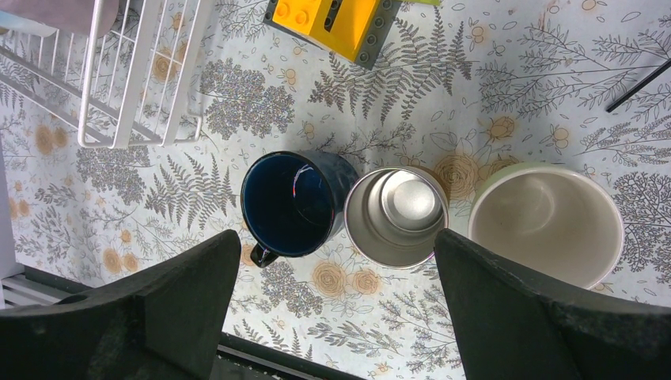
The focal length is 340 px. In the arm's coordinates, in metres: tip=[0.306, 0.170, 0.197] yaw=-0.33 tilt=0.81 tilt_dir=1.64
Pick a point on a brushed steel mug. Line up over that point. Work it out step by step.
Brushed steel mug: pixel (397, 198)
Going straight down, the gripper lands at: (416, 186)
Gap right in the picture ≈ -0.018 m
Gap up in the picture ≈ -0.012 m
Picture right, in the arm's axes = (cos(yaw), sin(yaw)) = (cos(-0.33), sin(-0.33)) = (0.946, -0.324)
Picture up, in the arm's axes = (-sin(yaw), cos(yaw)) = (0.324, 0.946)
Move = gap right · picture right + gap up · picture up = -0.018 · (0.946, -0.324) + (-0.012) · (0.324, 0.946) = (-0.021, -0.006) m
New position = tip + move = (0.306, 0.170) + (-0.021, -0.006) = (0.285, 0.164) m
Distance to move = √((-0.021)² + (-0.006)²) = 0.022 m
Lined up before moving (within 0.02 m)? 0.022 ≥ 0.02, so no
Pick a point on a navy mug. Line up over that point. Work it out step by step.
Navy mug: pixel (299, 182)
Going straight down, the gripper lands at: (416, 186)
Gap right in the picture ≈ -0.120 m
Gap up in the picture ≈ 0.001 m
Picture right, in the arm's axes = (cos(yaw), sin(yaw)) = (cos(-0.33), sin(-0.33)) = (0.946, -0.324)
Picture up, in the arm's axes = (-sin(yaw), cos(yaw)) = (0.324, 0.946)
Move = gap right · picture right + gap up · picture up = -0.120 · (0.946, -0.324) + 0.001 · (0.324, 0.946) = (-0.113, 0.040) m
New position = tip + move = (0.306, 0.170) + (-0.113, 0.040) = (0.193, 0.210) m
Distance to move = √((-0.113)² + 0.040²) = 0.120 m
Lined up before moving (within 0.02 m)? 0.120 ≥ 0.02, so no
